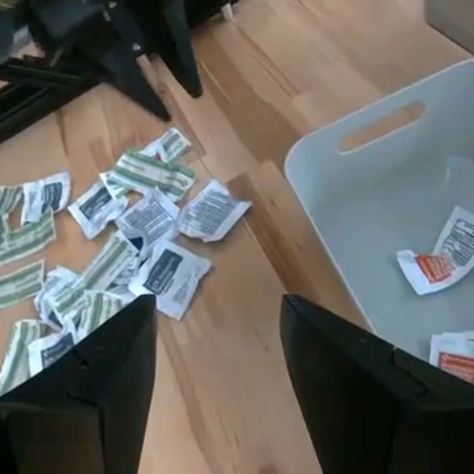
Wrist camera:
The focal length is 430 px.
How far to the side of the end effector does the small white packet at x=171, y=271 lie (cm)? Just the number. Count right as positive.
-2.1
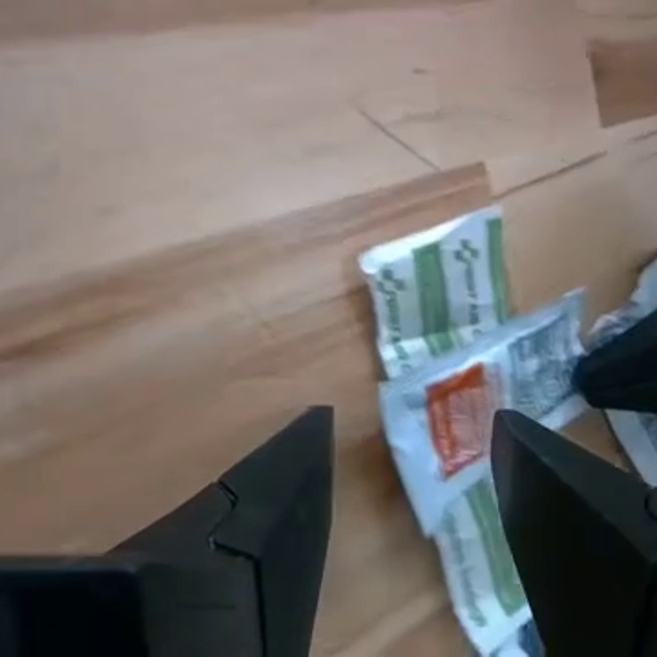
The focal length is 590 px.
How far to the side of the end effector does the white packet at x=435, y=272 lie (cm)? Just the number. Positive means right.
0.5
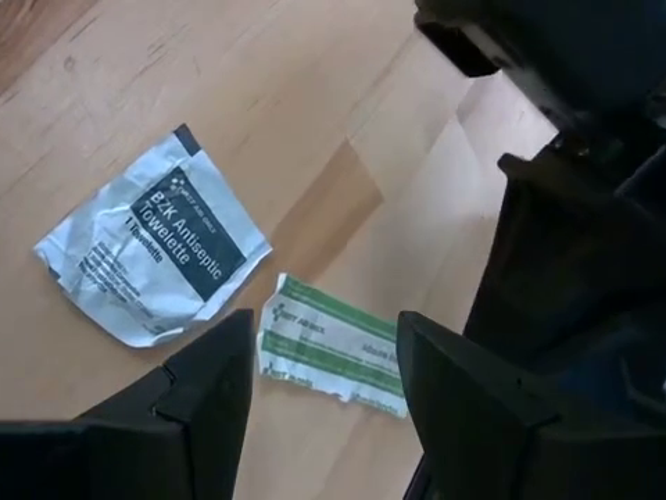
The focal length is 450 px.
How far to the side of the end effector does the small white antiseptic packet at x=151, y=254 lie (cm)? Just the number. Use signs: + is right.
-4.7
